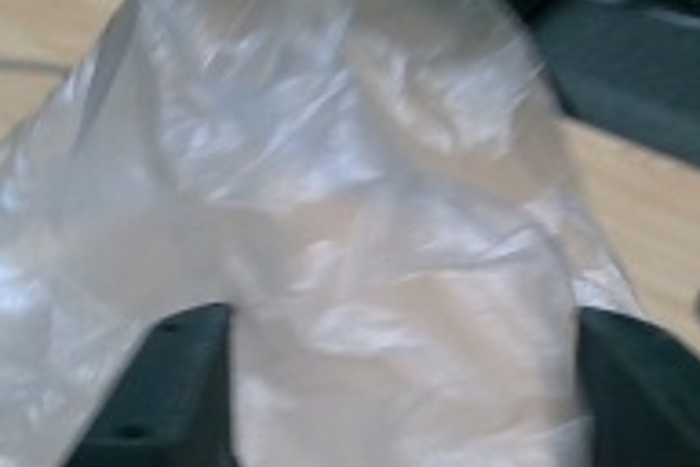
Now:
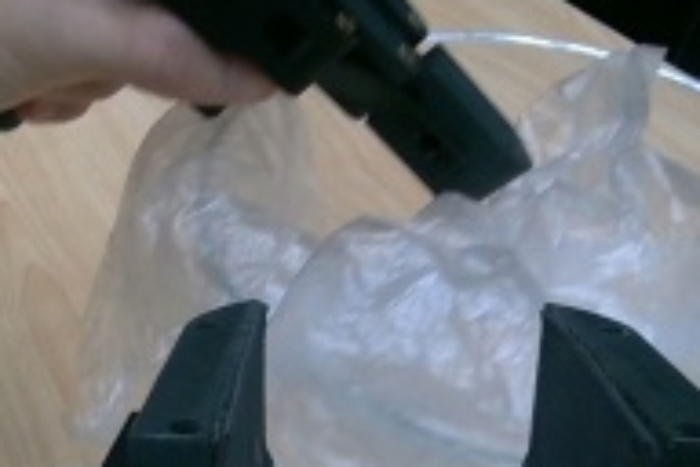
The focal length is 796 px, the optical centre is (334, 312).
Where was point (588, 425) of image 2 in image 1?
on the gripper
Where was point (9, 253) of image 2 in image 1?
out of view
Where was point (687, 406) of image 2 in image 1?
on the gripper
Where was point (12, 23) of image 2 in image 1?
out of view
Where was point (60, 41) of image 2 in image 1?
out of view
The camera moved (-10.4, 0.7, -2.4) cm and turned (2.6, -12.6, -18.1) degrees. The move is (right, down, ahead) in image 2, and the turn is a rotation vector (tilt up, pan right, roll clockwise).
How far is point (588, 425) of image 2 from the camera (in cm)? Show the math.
Same point in image 1: it moves with the camera, so can't triangulate
Estimated depth ≈ 8.5 cm
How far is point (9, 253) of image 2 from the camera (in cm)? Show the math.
Same point in image 1: out of view, so can't triangulate
Estimated depth ≈ 40.6 cm
